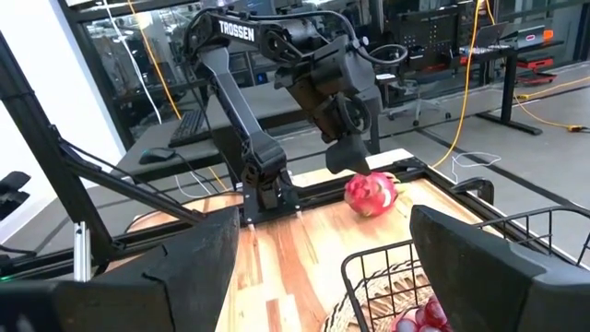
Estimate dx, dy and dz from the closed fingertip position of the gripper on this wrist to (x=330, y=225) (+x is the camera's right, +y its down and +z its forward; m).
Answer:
(0.049, 0.103, 0.492)

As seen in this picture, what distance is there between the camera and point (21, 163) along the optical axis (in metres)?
2.62

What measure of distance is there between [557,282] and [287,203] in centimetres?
61.5

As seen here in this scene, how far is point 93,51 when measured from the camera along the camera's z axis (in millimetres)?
3120

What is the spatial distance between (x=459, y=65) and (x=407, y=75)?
0.40m

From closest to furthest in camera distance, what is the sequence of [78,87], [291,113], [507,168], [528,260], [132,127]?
[528,260]
[291,113]
[507,168]
[78,87]
[132,127]

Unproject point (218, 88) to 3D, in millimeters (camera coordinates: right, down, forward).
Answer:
(-164, -155, 595)

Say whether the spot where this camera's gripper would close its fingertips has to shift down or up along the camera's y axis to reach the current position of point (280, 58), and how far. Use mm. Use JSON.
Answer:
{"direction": "up", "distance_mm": 182}

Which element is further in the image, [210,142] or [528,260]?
[210,142]

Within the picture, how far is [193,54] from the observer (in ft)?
1.88

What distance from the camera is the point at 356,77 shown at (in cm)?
42.1

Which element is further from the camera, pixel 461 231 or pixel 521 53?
pixel 521 53

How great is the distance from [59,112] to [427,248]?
3.54 metres

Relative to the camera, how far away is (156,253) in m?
0.07

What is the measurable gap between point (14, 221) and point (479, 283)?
3.67 meters

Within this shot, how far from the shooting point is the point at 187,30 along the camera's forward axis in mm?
561

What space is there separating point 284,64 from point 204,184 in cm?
233.3

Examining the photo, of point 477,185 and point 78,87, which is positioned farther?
point 78,87

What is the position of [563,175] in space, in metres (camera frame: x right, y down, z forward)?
(1.834, 0.073, 2.053)

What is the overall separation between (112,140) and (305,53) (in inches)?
140.67

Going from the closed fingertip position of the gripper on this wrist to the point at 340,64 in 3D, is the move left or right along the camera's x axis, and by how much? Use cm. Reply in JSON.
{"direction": "right", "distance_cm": 4.4}

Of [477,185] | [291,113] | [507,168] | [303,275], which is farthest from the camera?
[507,168]

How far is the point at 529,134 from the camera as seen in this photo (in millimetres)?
2702

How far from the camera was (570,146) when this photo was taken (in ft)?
7.83

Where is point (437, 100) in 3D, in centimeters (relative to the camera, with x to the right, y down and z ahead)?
(167.8, -80.3, 364.2)

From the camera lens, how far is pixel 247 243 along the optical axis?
0.60 metres

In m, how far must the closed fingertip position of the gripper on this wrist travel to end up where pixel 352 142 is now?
0.37
